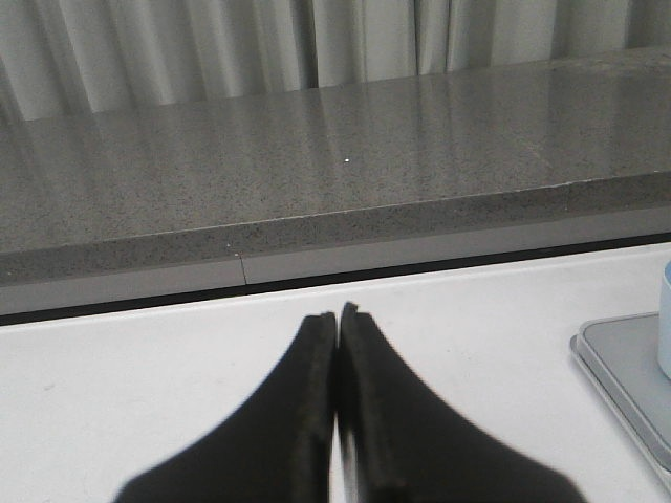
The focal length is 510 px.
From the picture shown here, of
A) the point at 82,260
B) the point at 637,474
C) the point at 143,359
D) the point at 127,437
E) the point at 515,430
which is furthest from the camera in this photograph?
the point at 82,260

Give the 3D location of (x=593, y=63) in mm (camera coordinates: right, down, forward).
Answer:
(528, -338, 1064)

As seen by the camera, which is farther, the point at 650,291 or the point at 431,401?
the point at 650,291

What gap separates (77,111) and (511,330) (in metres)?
1.031

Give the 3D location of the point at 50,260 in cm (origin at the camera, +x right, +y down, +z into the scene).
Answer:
(-31.3, 3.5, 56.8)

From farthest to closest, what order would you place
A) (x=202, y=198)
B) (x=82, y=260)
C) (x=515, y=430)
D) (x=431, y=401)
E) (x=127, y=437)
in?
(x=202, y=198) > (x=82, y=260) > (x=127, y=437) > (x=515, y=430) > (x=431, y=401)

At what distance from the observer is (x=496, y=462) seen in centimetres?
6.4

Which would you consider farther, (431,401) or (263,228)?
(263,228)

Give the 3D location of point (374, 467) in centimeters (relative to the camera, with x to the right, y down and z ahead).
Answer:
(0.5, 3.0, 6.4)

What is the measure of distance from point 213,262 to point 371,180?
0.213m

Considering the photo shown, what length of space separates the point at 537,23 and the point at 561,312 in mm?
799

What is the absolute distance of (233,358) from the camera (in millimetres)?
513

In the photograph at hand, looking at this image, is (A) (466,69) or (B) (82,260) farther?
(A) (466,69)

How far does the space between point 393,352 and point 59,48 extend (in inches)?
46.98

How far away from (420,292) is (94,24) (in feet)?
2.878

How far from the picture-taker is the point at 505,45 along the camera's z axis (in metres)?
1.140

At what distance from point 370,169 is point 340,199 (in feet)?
0.306

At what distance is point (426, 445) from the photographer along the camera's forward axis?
0.222ft

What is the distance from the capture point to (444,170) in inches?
25.00

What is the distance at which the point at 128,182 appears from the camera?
71.0 cm

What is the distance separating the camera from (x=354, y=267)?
1.978 ft

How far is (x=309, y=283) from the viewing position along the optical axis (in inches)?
23.93

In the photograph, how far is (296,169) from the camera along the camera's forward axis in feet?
2.272
